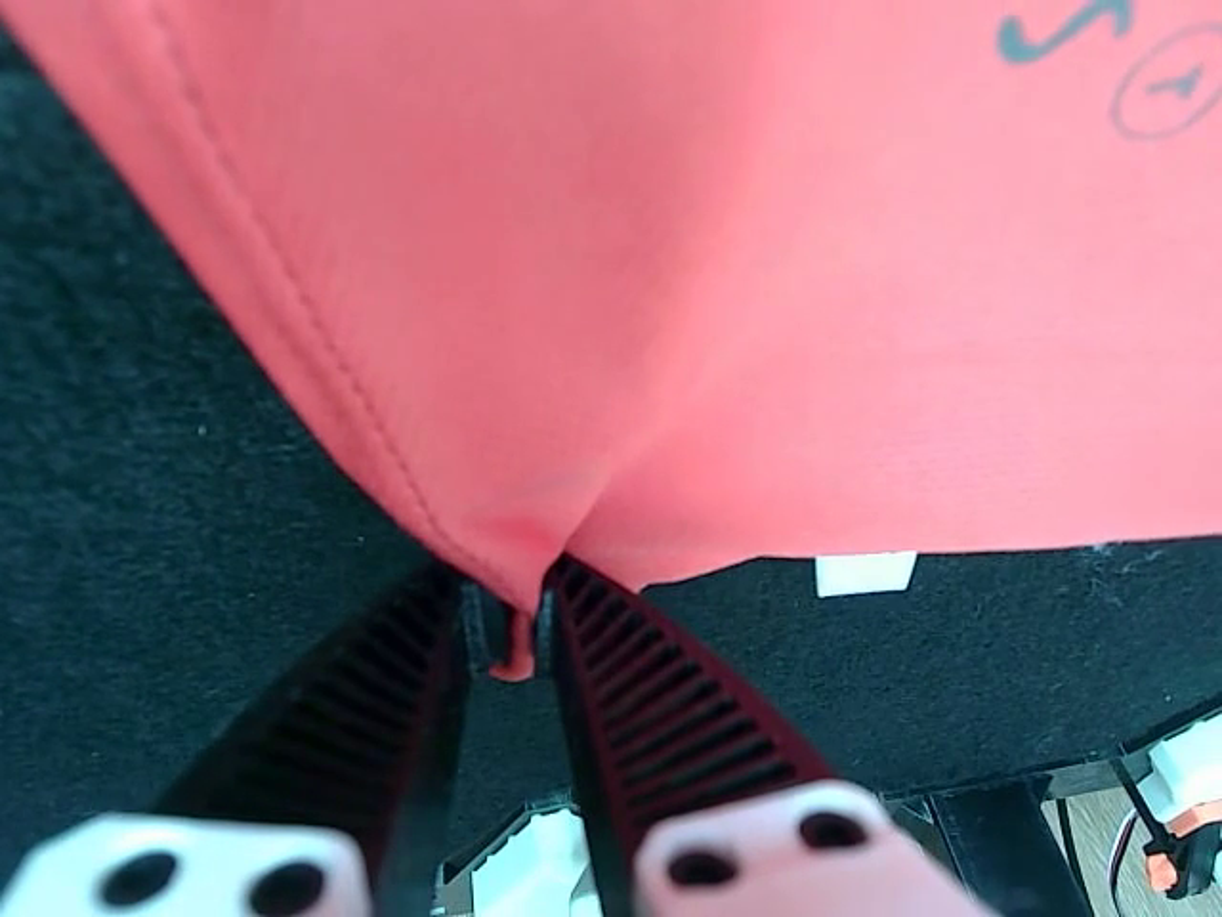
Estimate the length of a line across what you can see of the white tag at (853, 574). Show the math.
True size ≈ 2.0 cm
Opposite edges: (815, 577), (912, 571)
Apparent size = √((912 - 815)² + (577 - 571)²) = 97 px
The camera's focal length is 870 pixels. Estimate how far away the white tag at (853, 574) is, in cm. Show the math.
Distance from the camera = focal length × true size / apparent size = 870 × 2.0 / 97 = 17.9 cm
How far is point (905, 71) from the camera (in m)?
0.099
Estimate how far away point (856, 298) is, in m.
0.118
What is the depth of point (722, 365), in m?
0.120
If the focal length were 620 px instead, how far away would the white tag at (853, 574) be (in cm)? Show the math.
Distance from the camera = focal length × true size / apparent size = 620 × 2.0 / 97 = 12.8 cm
